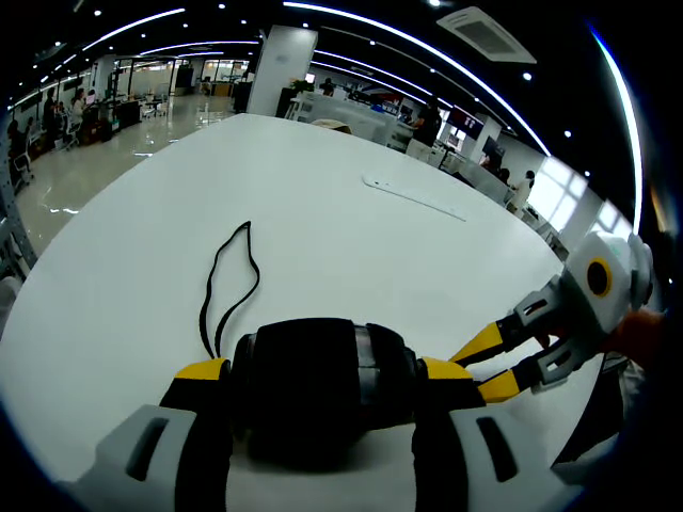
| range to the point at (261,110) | 408 centimeters |
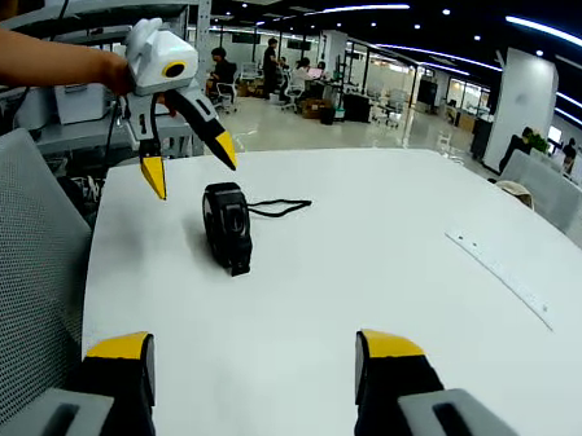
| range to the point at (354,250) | 39 centimeters |
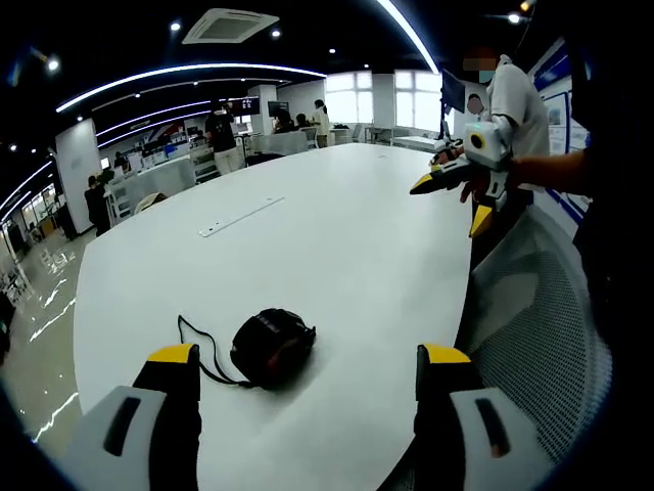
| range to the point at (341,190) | 74 centimeters |
